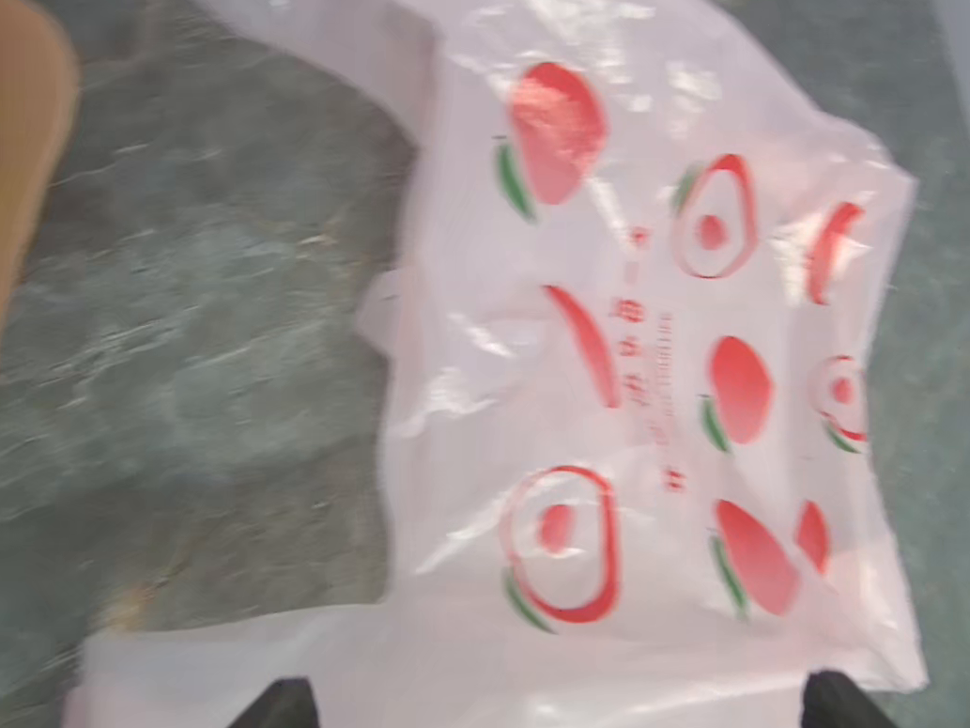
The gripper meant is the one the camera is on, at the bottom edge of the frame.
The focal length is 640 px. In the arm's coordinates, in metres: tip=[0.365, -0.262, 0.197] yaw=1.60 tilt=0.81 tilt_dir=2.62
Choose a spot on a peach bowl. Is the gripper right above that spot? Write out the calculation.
Peach bowl: at (7, 192)
Spot straight below the gripper: (314, 579)
Error right in the picture ≈ -0.101 m
Error up in the picture ≈ 0.111 m
Picture right, in the arm's axes = (cos(yaw), sin(yaw)) = (cos(1.60), sin(1.60)) = (-0.029, 1.000)
Picture up, in the arm's axes = (-sin(yaw), cos(yaw)) = (-1.000, -0.029)
Move = error right × picture right + error up × picture up = -0.101 × (-0.029, 1.000) + 0.111 × (-1.000, -0.029) = (-0.108, -0.104) m
Goal = tip + move = (0.365, -0.262) + (-0.108, -0.104) = (0.257, -0.366) m
Distance to move = √((-0.108)² + (-0.104)²) = 0.150 m
Lined up (within 0.02 m)? 0.150 ≥ 0.02, so no
